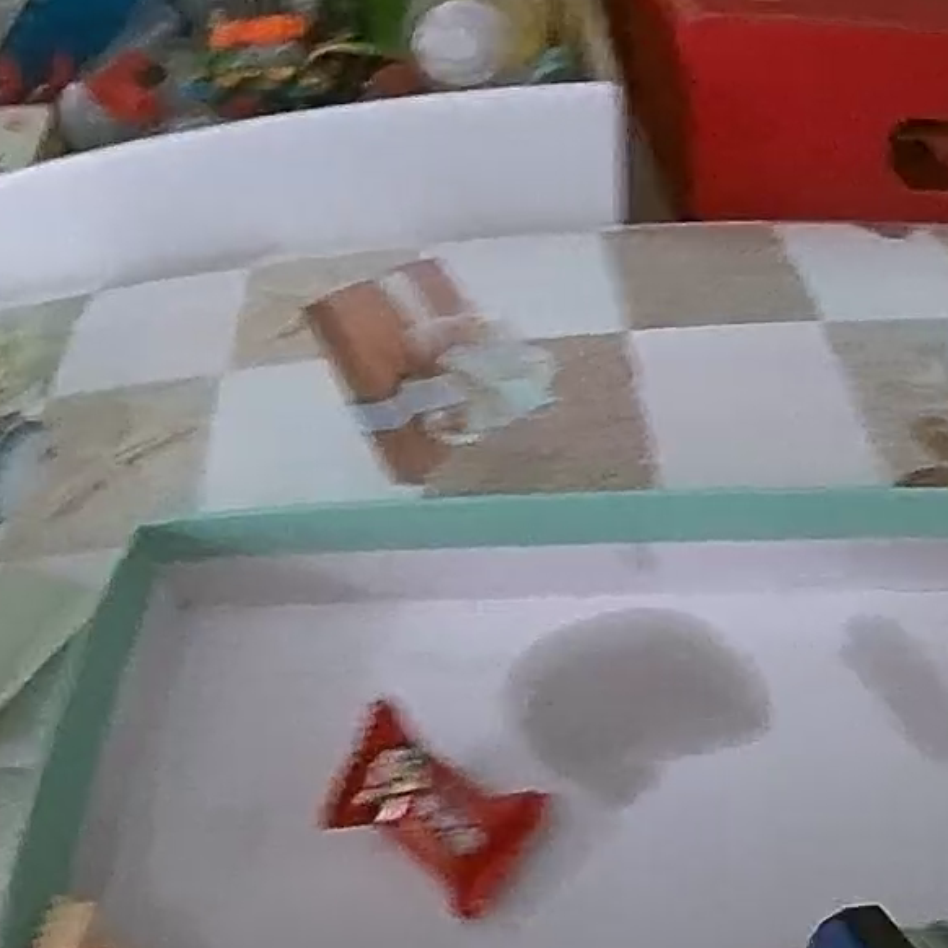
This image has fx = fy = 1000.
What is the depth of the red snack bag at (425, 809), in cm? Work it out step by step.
Actual span ~ 3.8 cm
Edge pixels: (348, 764), (517, 864)
Span in pixels = sqrt((517 - 348)**2 + (864 - 764)**2) = 196 px
Depth = focal length * actual span / span in pixels = 1000 * 3.8 / 196 = 19.4 cm
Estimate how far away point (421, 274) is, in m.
0.320
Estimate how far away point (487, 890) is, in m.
0.184
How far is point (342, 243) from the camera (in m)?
0.371
